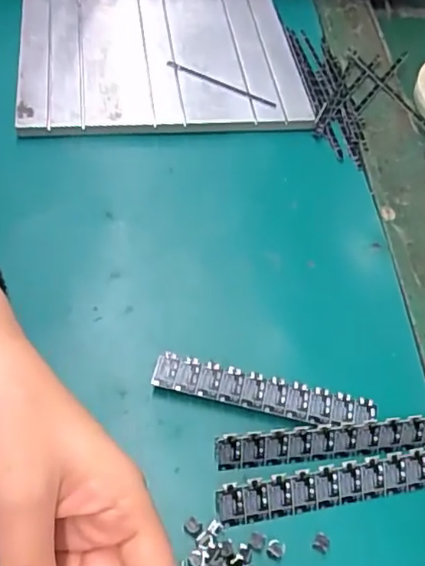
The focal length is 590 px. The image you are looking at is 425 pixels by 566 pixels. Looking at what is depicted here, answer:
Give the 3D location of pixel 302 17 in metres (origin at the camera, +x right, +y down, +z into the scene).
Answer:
(0.076, -0.223, 0.509)

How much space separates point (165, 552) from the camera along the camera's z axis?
21.2 centimetres

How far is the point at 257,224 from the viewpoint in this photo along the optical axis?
0.359 metres

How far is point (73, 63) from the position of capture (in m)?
0.428

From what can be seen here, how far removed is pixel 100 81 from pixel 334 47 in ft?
0.634

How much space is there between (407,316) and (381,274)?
29 mm

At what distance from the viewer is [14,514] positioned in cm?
18.8

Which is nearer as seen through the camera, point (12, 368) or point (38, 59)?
point (12, 368)

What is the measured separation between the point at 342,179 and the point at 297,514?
22.3 centimetres

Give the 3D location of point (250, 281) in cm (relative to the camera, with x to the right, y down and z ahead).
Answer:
(2.2, 0.0, 33.9)

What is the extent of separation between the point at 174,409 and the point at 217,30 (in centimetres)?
31.4

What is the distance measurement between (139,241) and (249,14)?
0.261 meters

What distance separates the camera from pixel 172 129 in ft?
1.331

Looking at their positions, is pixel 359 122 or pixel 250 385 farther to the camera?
pixel 359 122

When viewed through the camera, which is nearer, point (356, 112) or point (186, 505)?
point (186, 505)

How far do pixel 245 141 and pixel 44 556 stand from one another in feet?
0.978

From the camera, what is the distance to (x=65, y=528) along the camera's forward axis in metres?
0.222

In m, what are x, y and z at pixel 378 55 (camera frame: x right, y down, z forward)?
(0.131, -0.179, 0.475)

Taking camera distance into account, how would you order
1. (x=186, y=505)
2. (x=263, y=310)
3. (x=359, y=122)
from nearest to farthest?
(x=186, y=505) < (x=263, y=310) < (x=359, y=122)

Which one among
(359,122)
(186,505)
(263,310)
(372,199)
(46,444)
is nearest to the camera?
(46,444)

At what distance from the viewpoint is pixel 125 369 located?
295mm

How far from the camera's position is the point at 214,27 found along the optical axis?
469 mm

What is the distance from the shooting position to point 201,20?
18.65 inches
